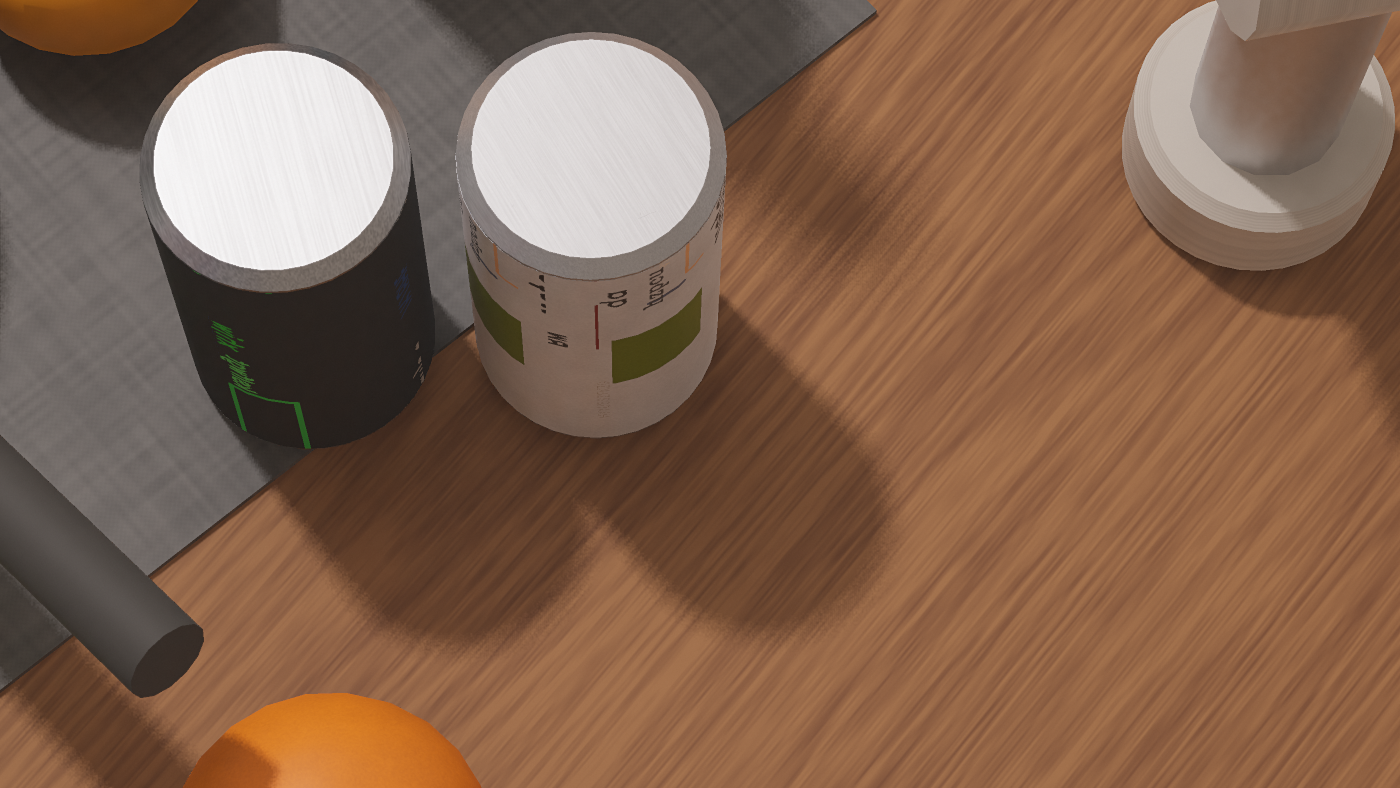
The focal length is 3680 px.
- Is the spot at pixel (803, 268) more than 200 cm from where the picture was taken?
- no
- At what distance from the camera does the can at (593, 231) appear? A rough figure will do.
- approximately 89 cm
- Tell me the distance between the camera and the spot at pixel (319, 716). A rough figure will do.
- approximately 90 cm
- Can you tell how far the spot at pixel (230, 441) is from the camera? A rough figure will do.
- approximately 100 cm
